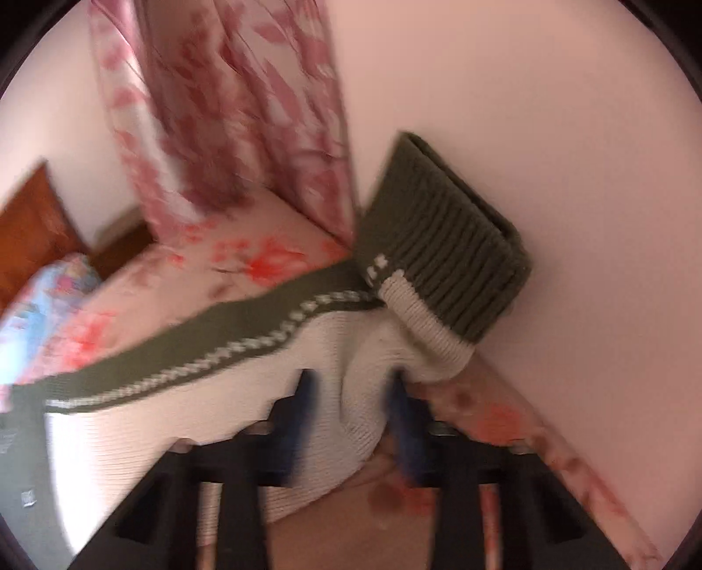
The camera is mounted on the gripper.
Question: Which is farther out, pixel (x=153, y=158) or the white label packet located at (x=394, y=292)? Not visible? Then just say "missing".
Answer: missing

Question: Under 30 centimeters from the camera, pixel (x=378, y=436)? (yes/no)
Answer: yes

